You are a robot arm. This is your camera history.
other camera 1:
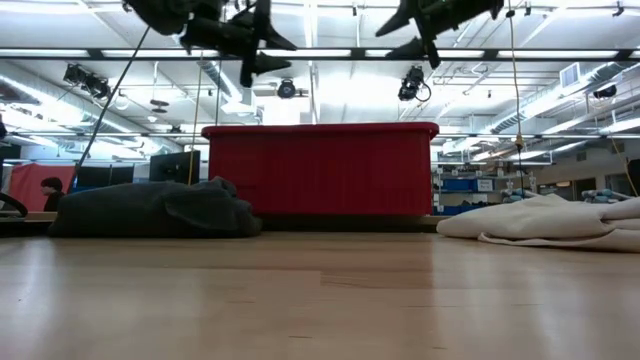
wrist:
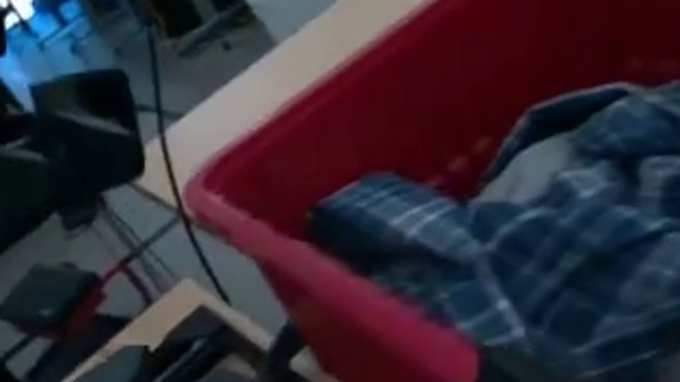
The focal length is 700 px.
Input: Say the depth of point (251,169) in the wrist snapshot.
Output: 545 mm
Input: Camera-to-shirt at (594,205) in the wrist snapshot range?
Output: 445 mm
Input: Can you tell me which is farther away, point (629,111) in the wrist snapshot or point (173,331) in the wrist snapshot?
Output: point (173,331) in the wrist snapshot
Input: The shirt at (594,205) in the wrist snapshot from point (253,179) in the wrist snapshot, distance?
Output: 244 mm
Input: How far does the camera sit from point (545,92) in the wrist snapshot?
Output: 691 mm
